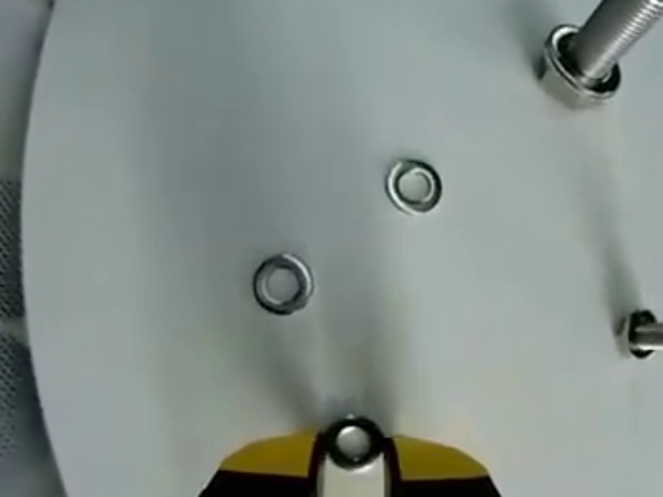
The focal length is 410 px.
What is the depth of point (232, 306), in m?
0.125
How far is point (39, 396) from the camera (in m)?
0.126
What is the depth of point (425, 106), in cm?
13.6
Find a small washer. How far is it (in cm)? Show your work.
Pixel: (413, 182)
Opposite edges: (386, 186), (442, 186)
Span in the image = 442 - 386 = 56 px
True span ~ 1.9 cm
Distance from the camera = focal length * true span / span in the image = 410 * 1.9 / 56 = 13.9 cm
